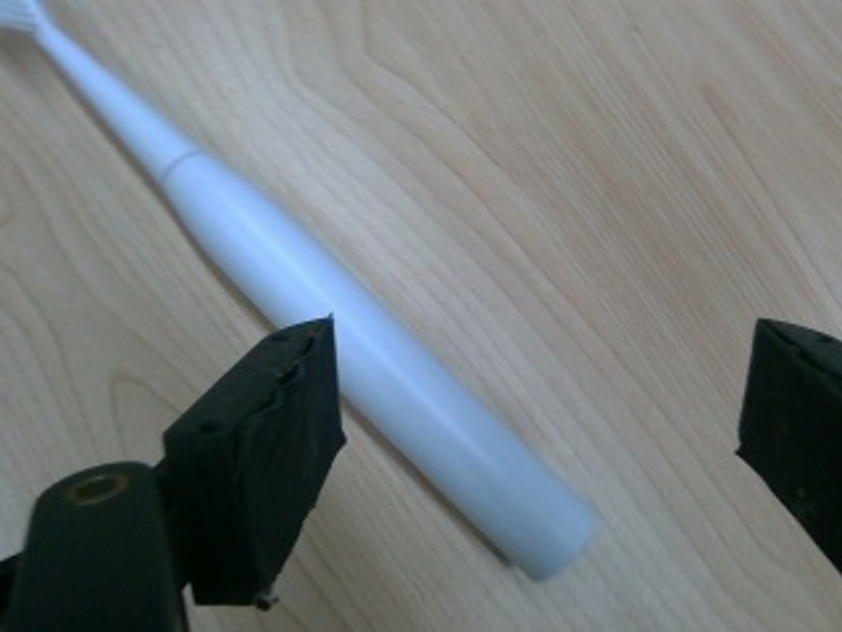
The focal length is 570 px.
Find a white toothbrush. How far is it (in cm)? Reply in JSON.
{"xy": [509, 493], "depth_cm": 15.5}
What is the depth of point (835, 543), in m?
0.075
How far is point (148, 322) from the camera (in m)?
0.161
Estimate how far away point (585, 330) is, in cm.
18.9
